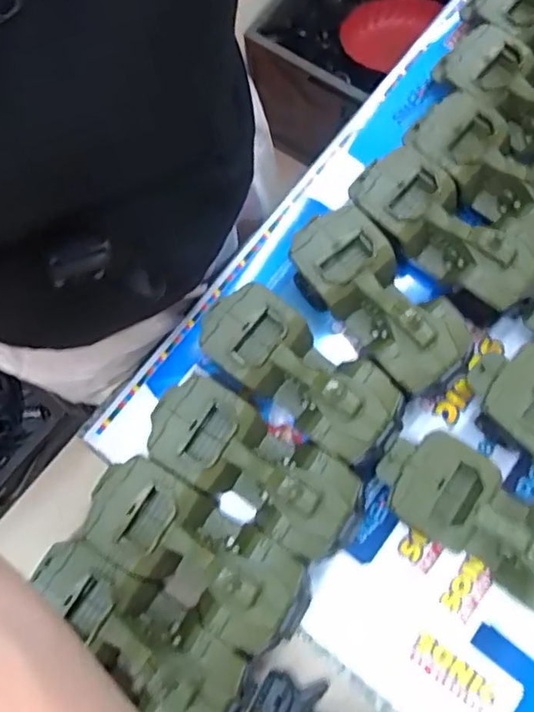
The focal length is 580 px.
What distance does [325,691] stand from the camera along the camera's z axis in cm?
49.2

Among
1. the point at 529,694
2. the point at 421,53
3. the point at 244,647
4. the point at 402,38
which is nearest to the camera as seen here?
the point at 244,647

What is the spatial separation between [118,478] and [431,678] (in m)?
0.31

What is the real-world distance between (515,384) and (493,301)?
0.07m

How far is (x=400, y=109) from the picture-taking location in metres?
0.60

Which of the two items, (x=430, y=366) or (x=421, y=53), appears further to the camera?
(x=421, y=53)

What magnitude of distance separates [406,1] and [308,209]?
0.90 meters

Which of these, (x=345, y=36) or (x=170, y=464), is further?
(x=345, y=36)

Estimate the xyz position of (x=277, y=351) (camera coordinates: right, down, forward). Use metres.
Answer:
(0.009, -0.004, 0.492)

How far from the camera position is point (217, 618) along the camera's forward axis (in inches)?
17.66

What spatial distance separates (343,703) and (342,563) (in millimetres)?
106

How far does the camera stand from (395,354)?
48.7cm

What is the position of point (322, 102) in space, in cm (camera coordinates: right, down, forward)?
(10.8, -49.0, 108.6)

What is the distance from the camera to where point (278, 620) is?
44.8 centimetres

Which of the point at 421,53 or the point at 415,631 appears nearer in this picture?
the point at 415,631

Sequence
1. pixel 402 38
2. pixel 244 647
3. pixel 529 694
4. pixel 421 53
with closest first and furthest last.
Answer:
pixel 244 647
pixel 529 694
pixel 421 53
pixel 402 38

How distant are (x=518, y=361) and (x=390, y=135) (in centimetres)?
28.0

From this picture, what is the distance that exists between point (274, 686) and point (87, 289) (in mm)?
349

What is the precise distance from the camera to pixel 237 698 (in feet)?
1.45

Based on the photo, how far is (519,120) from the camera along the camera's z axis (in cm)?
56.4

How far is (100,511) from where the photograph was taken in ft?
1.55

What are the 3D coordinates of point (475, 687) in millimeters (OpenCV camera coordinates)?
(172, 272, 493)

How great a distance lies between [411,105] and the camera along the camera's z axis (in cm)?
60.2
